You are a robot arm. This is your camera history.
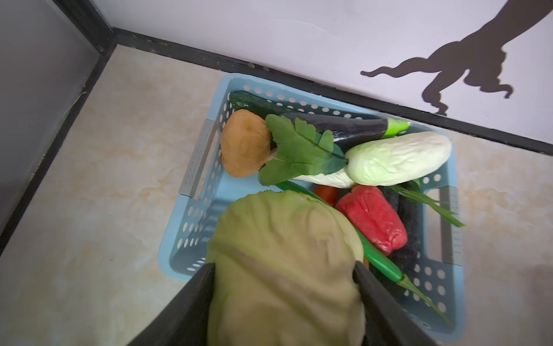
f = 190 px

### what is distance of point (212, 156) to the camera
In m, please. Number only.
0.225

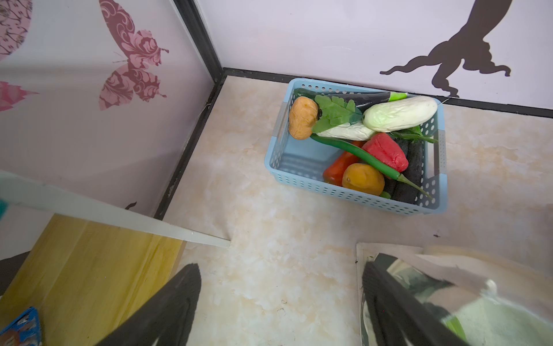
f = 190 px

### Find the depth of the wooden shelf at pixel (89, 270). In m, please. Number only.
0.229

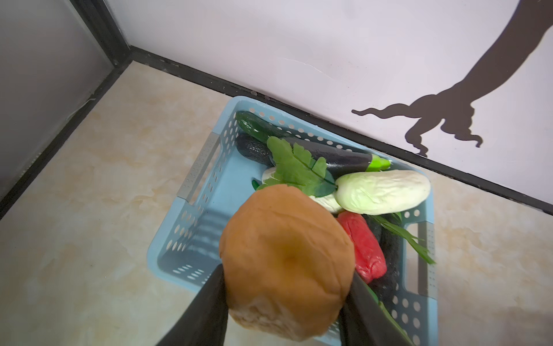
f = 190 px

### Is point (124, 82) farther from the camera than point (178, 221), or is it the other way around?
point (124, 82)

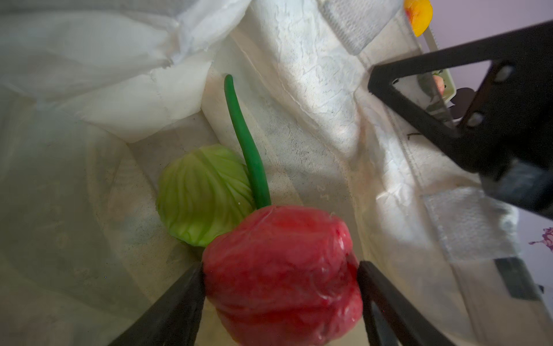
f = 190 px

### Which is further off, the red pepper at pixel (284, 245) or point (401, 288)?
point (401, 288)

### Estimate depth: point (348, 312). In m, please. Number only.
0.080

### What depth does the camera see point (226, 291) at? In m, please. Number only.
0.081

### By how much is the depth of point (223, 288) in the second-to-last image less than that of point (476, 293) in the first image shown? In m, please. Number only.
0.194

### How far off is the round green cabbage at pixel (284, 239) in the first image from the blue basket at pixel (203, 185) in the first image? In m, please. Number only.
0.162

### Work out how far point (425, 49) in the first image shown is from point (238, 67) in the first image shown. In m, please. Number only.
0.299

